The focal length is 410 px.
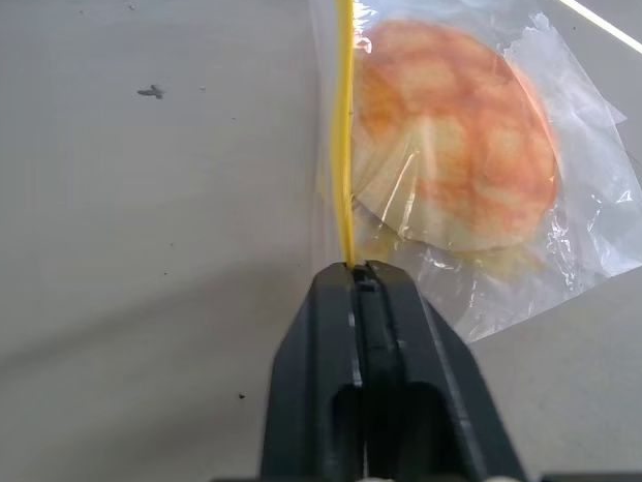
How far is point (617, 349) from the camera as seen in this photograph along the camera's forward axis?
139 millimetres

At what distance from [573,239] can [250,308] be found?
0.356 feet

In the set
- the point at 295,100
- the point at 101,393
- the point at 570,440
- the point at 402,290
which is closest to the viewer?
the point at 402,290

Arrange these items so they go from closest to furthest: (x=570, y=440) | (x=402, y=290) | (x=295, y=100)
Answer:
(x=402, y=290) < (x=570, y=440) < (x=295, y=100)

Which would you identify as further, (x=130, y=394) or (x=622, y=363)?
(x=622, y=363)

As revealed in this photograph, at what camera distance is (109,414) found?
0.311 ft

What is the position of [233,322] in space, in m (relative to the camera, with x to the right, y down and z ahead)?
(-0.024, 0.023, 0.113)

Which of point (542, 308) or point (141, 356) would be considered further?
point (542, 308)

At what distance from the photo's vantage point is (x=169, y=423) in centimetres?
9.5

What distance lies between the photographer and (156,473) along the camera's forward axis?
89 millimetres

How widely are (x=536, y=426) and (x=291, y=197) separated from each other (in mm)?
103

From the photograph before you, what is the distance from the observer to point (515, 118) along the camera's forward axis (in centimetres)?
12.3

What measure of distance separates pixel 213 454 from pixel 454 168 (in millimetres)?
97

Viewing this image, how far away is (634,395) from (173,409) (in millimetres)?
144

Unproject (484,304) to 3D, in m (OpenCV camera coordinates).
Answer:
(0.047, 0.018, 0.117)

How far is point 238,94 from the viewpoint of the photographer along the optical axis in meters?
0.16

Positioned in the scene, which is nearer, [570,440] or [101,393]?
[101,393]

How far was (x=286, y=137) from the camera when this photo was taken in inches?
6.03

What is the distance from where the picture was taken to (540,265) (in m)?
0.13

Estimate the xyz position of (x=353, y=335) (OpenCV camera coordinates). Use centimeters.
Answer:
(0.5, 1.5, 6.4)

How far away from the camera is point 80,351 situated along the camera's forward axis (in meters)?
0.10

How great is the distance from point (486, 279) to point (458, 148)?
0.04 m

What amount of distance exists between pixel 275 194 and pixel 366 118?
0.04m
